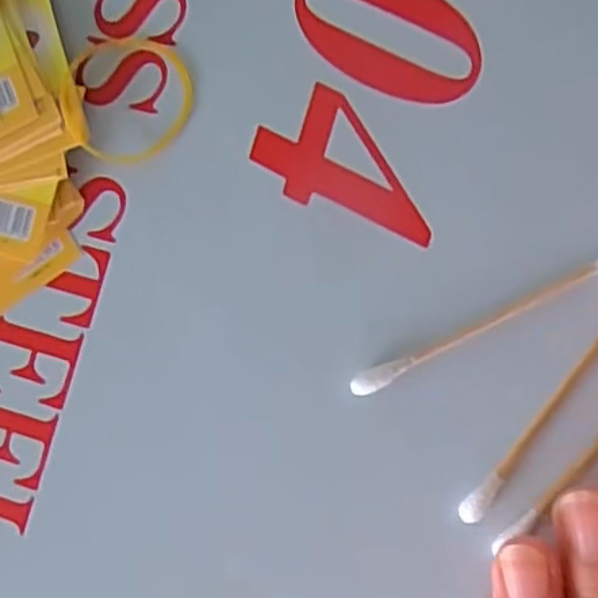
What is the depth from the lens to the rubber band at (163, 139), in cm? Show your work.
Edges: (132, 37), (132, 164)
Physical size across the line of sight: about 3.0 cm
Size in the image = 164 - 37 = 127 px
Focal length: about 810 px
Distance = focal length * physical size / size in the image = 810 * 3.0 / 127 = 19.1 cm
